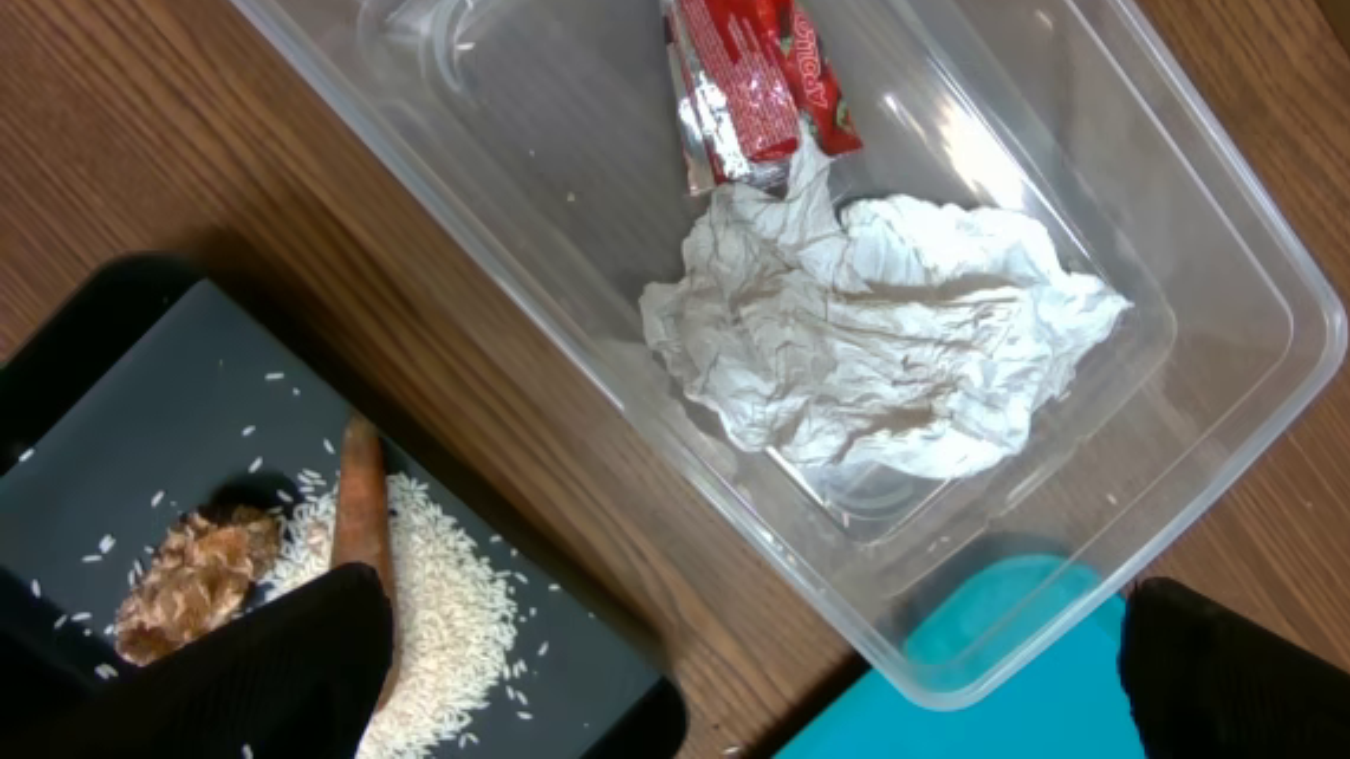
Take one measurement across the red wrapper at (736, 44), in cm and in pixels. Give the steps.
Physical size: about 5.3 cm
Endpoints: (670, 56), (815, 31)
Size in the image = sqrt((815 - 670)^2 + (56 - 31)^2) = 147 px
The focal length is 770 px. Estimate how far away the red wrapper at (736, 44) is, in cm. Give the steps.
Distance = focal length * physical size / size in the image = 770 * 5.3 / 147 = 27.8 cm
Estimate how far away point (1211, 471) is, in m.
0.247
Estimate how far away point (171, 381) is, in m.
0.294
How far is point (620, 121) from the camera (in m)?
0.302
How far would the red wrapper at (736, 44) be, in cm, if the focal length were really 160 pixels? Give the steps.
Distance = focal length * physical size / size in the image = 160 * 5.3 / 147 = 5.8 cm
